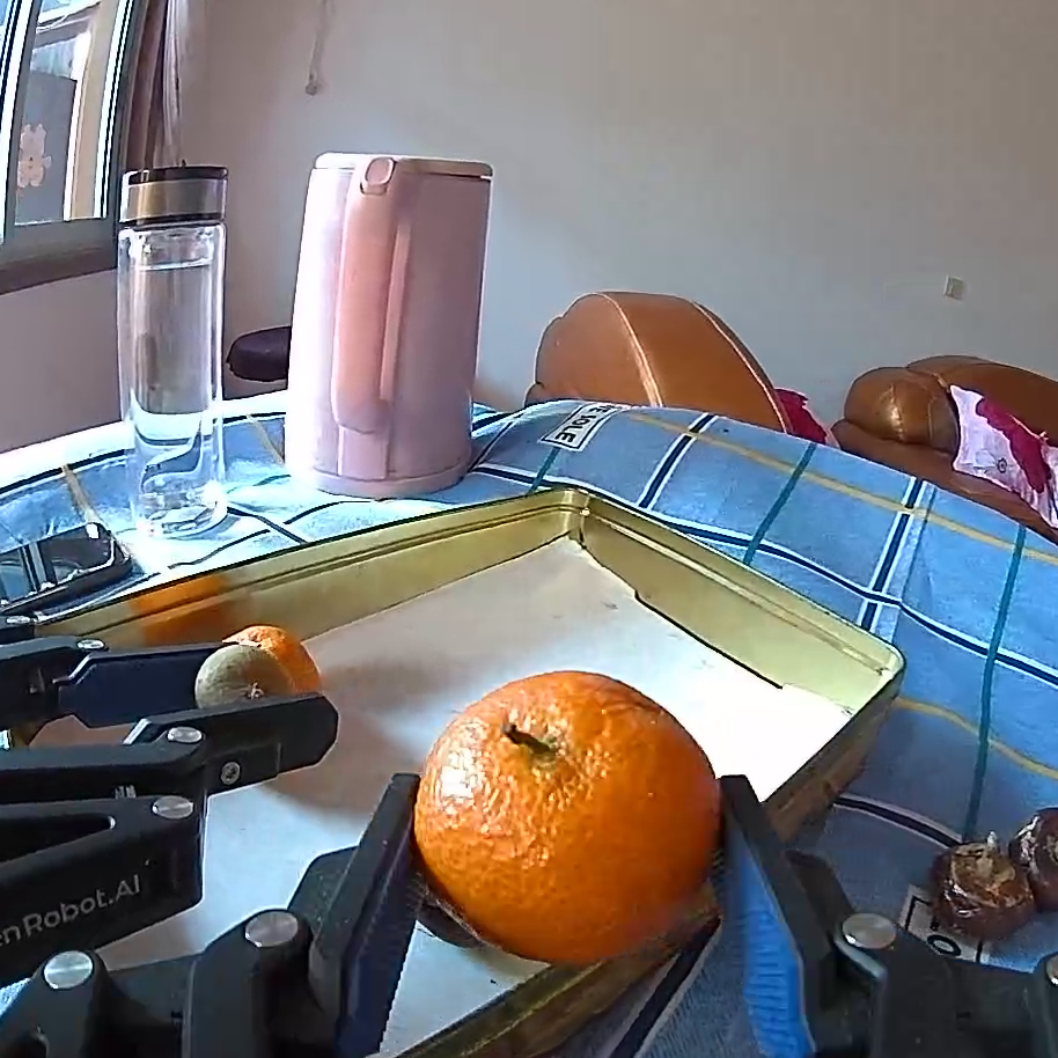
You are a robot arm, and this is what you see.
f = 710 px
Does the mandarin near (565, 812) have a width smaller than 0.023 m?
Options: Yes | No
No
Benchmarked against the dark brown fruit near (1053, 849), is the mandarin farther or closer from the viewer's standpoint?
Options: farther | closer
closer
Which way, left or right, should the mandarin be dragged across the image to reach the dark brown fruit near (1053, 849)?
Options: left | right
right
